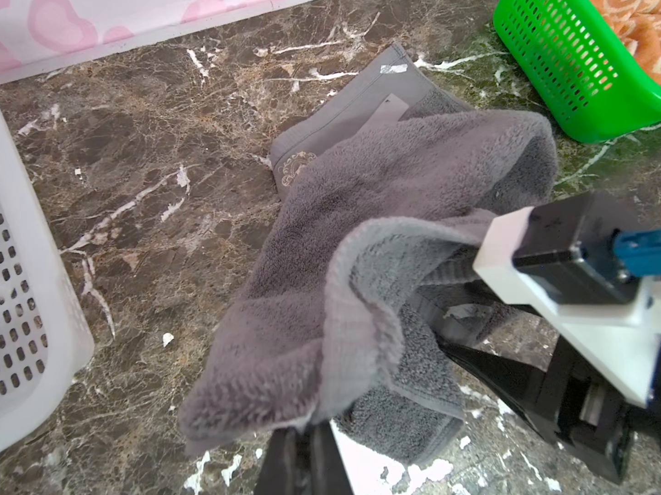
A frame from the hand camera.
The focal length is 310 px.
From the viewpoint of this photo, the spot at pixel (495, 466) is 275 mm away.
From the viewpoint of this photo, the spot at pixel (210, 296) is 264 mm away.
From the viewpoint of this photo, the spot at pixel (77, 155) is 272 mm away.
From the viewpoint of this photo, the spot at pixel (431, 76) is 374 mm away.
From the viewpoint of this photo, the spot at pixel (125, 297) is 249 mm away.
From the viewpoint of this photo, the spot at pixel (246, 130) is 312 mm away.
